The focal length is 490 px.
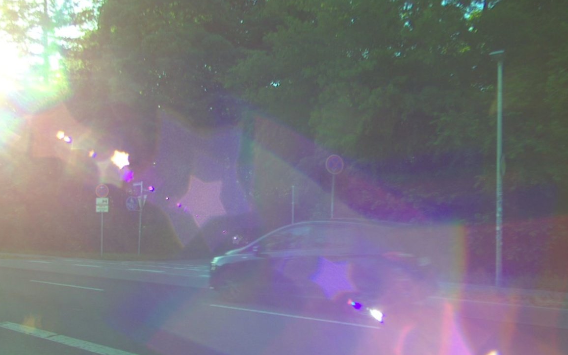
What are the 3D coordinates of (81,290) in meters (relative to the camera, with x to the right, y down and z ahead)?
(-4.51, 2.43, 10.23)

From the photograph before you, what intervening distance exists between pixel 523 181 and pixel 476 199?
1.62m

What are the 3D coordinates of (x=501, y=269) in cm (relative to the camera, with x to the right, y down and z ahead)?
(265, 114, 653)

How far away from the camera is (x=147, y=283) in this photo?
11.5 m

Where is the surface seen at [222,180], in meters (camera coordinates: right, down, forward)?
(-4.15, 0.17, 32.33)

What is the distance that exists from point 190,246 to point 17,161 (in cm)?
1162

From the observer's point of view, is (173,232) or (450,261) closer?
(450,261)

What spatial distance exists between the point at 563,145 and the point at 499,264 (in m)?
9.07

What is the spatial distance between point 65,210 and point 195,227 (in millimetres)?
7530

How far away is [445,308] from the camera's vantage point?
6788 mm

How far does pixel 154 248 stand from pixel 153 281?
1258 centimetres

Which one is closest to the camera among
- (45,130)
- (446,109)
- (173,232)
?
(446,109)

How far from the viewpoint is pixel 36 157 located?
89.4 feet

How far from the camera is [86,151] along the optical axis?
95.1 ft

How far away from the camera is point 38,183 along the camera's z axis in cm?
3025

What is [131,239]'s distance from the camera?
80.0ft

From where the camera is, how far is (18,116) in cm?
3474

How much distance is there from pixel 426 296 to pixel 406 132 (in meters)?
13.6

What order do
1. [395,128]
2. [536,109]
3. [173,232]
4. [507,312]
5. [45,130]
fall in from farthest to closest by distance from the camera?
1. [45,130]
2. [173,232]
3. [395,128]
4. [536,109]
5. [507,312]

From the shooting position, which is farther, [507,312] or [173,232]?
[173,232]

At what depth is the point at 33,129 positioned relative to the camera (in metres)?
27.8

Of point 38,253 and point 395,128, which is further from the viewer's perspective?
point 38,253

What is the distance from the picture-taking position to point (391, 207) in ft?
51.0
